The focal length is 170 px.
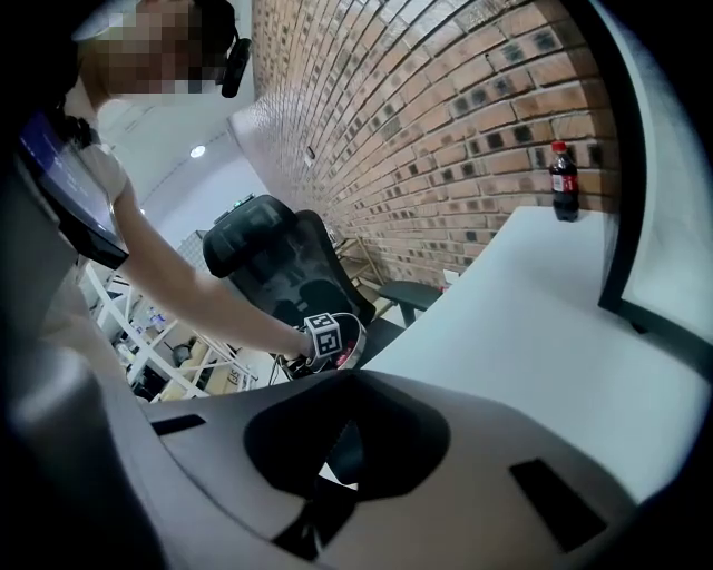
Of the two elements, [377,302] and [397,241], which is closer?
[397,241]

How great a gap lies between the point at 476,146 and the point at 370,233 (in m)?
0.911

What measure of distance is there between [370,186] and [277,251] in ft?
1.991

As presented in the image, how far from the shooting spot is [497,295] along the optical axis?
7.52 inches

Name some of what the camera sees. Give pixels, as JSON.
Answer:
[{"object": "dark cola bottle", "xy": [564, 182]}, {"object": "brick wall", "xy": [423, 121]}]

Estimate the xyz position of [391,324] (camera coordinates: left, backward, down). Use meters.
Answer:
(-0.151, -0.670, 0.178)

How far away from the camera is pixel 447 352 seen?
0.175m

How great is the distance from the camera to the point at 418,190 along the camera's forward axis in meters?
0.602

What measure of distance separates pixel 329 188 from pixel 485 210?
117.0 centimetres

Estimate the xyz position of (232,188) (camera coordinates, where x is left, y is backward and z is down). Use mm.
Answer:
(3183, -3463, -2413)

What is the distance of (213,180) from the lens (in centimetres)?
314.9

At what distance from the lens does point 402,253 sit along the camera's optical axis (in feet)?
3.340

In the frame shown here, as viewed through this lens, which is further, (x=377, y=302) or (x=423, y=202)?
(x=377, y=302)

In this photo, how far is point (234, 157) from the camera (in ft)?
10.651

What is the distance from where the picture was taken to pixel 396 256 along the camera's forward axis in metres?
1.115

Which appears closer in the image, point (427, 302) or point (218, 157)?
point (427, 302)

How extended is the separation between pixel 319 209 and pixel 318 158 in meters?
0.809

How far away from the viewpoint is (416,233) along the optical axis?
2.589ft
